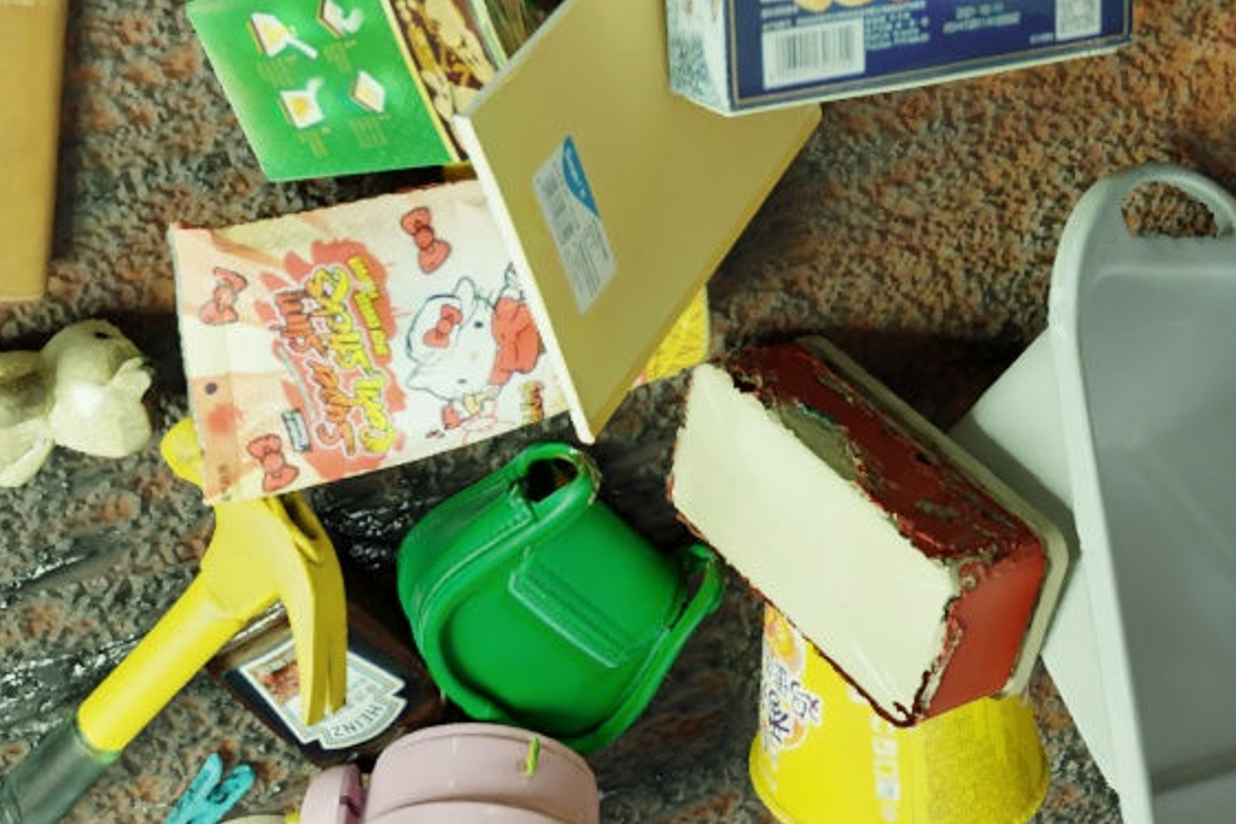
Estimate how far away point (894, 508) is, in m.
0.802
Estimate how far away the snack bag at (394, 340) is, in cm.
80.3
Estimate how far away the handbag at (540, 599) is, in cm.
90.0
